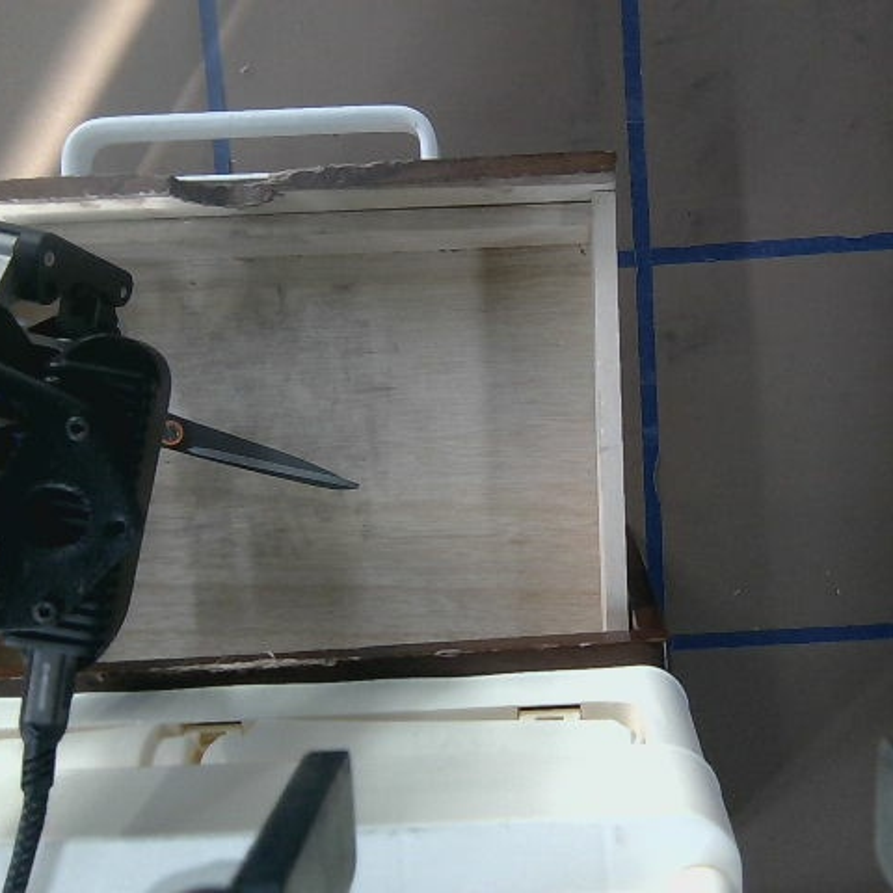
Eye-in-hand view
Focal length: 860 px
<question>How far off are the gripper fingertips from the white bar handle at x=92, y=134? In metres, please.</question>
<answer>roughly 0.350 m</answer>
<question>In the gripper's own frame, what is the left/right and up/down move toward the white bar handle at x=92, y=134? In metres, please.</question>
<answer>0.208 m left, then 0.170 m up</answer>
